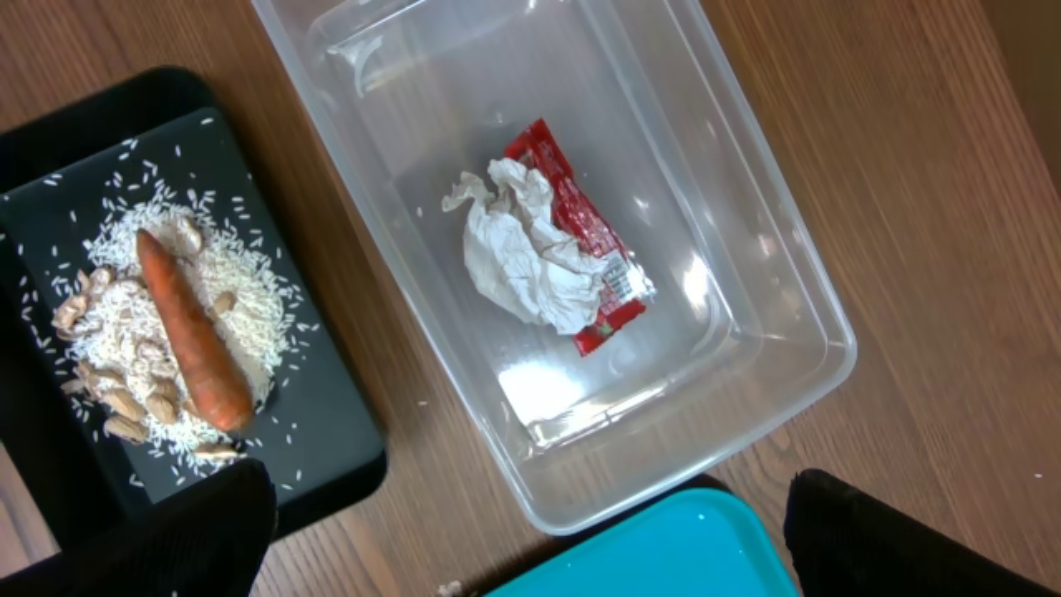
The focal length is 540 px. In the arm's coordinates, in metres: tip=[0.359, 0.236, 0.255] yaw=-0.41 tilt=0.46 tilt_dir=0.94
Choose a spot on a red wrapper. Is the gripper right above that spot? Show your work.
Red wrapper: at (627, 291)
Spot straight below the gripper: (488, 346)
Error right in the image ≈ 0.077 m
Error up in the image ≈ 0.037 m
Image right, in the arm's axes = (cos(yaw), sin(yaw)) = (cos(-0.41), sin(-0.41)) = (0.917, -0.399)
Image up, in the arm's axes = (-sin(yaw), cos(yaw)) = (0.399, 0.917)
Move = error right * image right + error up * image up = 0.077 * (0.917, -0.399) + 0.037 * (0.399, 0.917) = (0.085, 0.003) m
Goal = tip + move = (0.359, 0.236) + (0.085, 0.003) = (0.444, 0.239) m
Length of the move = sqrt(0.085^2 + 0.003^2) = 0.085 m
Lined up (within 0.02 m)? 0.085 >= 0.02, so no
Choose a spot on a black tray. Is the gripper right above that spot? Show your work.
Black tray: at (156, 110)
Spot straight below the gripper: (488, 346)
Error right in the image ≈ -0.201 m
Error up in the image ≈ 0.144 m
Image right, in the arm's axes = (cos(yaw), sin(yaw)) = (cos(-0.41), sin(-0.41)) = (0.917, -0.399)
Image up, in the arm's axes = (-sin(yaw), cos(yaw)) = (0.399, 0.917)
Move = error right * image right + error up * image up = -0.201 * (0.917, -0.399) + 0.144 * (0.399, 0.917) = (-0.127, 0.212) m
Goal = tip + move = (0.359, 0.236) + (-0.127, 0.212) = (0.232, 0.448) m
Length of the move = sqrt((-0.127)^2 + 0.212^2) = 0.247 m
Lined up (within 0.02 m)? 0.247 >= 0.02, so no
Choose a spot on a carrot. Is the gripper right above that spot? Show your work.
Carrot: at (216, 380)
Spot straight below the gripper: (488, 346)
Error right in the image ≈ -0.161 m
Error up in the image ≈ -0.018 m
Image right, in the arm's axes = (cos(yaw), sin(yaw)) = (cos(-0.41), sin(-0.41)) = (0.917, -0.399)
Image up, in the arm's axes = (-sin(yaw), cos(yaw)) = (0.399, 0.917)
Move = error right * image right + error up * image up = -0.161 * (0.917, -0.399) + (-0.018) * (0.399, 0.917) = (-0.155, 0.048) m
Goal = tip + move = (0.359, 0.236) + (-0.155, 0.048) = (0.204, 0.284) m
Length of the move = sqrt((-0.155)^2 + 0.048^2) = 0.162 m
Lined up (within 0.02 m)? 0.162 >= 0.02, so no
